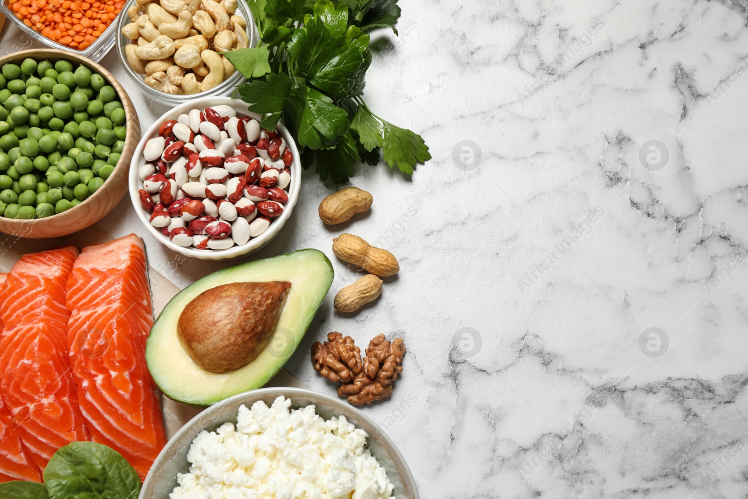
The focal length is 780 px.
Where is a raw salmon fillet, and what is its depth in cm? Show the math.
Pixel: (114, 349)
Opposite edges: (103, 245), (141, 476)
Apparent span = sqrt((141 - 103)^2 + (476 - 245)^2) = 234 px
Real span: about 12.2 cm
Depth = focal length * real span / apparent span = 780 * 12.2 / 234 = 40.7 cm
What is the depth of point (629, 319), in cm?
44.9
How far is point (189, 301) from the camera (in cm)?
39.7
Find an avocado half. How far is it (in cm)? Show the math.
Pixel: (279, 346)
Opposite edges: (156, 384), (330, 264)
Apparent span = sqrt((330 - 156)^2 + (384 - 264)^2) = 211 px
Real span: about 10.7 cm
Depth = focal length * real span / apparent span = 780 * 10.7 / 211 = 39.6 cm
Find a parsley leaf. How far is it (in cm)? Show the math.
Pixel: (403, 148)
Opposite edges: (382, 120), (418, 162)
Apparent span = sqrt((418 - 382)^2 + (162 - 120)^2) = 55 px
Real span: about 3.1 cm
Depth = focal length * real span / apparent span = 780 * 3.1 / 55 = 44.0 cm
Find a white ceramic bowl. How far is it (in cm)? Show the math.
Pixel: (232, 250)
Opposite edges: (138, 145), (287, 218)
Apparent span = sqrt((287 - 138)^2 + (218 - 145)^2) = 166 px
Real span: about 8.6 cm
Depth = focal length * real span / apparent span = 780 * 8.6 / 166 = 40.4 cm
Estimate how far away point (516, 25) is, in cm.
46.3
